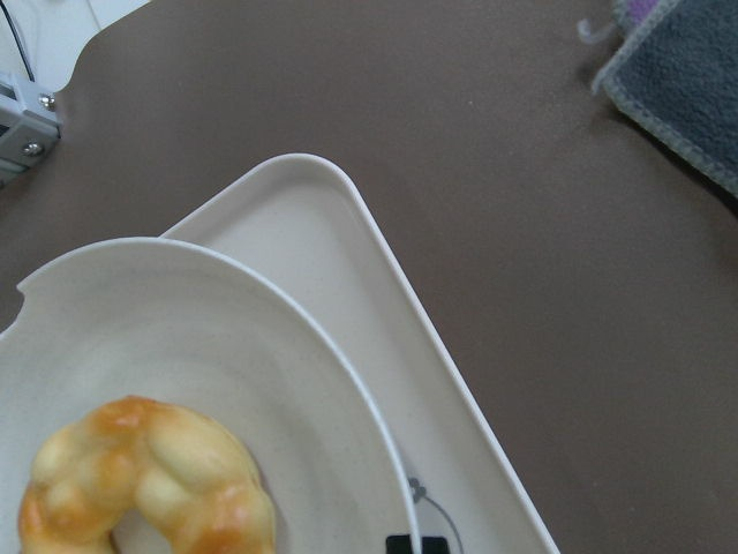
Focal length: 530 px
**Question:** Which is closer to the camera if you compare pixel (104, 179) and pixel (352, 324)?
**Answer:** Pixel (352, 324).

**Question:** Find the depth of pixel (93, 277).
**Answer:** About 0.191 m.

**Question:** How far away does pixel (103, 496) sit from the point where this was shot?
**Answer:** About 0.175 m.

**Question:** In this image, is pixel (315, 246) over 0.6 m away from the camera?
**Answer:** No.

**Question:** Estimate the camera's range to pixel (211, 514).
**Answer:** About 0.168 m.

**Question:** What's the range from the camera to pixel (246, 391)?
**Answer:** About 0.201 m.

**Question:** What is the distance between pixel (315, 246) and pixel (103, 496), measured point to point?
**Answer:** About 0.120 m.

